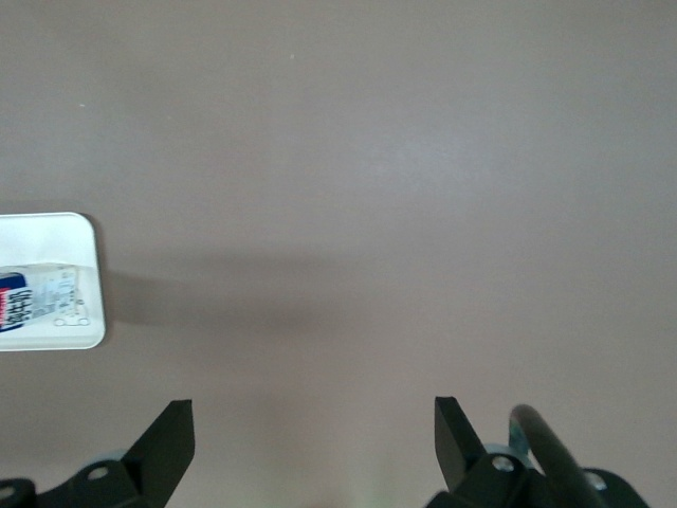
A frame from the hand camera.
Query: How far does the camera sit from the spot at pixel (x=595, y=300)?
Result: 627 millimetres.
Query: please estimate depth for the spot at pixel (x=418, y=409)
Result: 663 millimetres.
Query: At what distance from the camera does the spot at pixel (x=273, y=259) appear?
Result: 637 millimetres.
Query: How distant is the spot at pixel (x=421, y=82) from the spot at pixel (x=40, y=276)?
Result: 655 millimetres.
